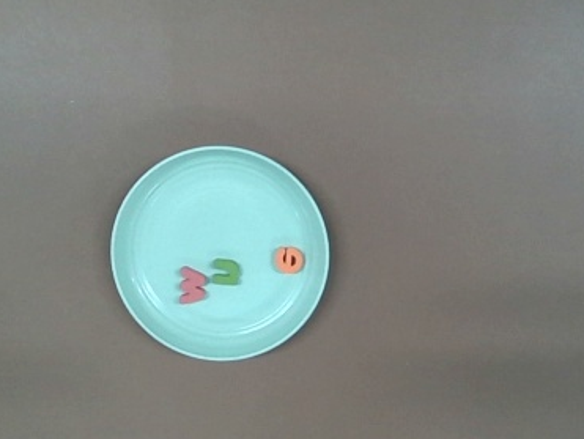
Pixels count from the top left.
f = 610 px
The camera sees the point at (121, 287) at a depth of fifty-six centimetres.
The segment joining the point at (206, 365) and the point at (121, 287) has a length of eleven centimetres.
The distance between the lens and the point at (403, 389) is fifty-nine centimetres.
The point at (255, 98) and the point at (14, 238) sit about twenty-seven centimetres from each other.
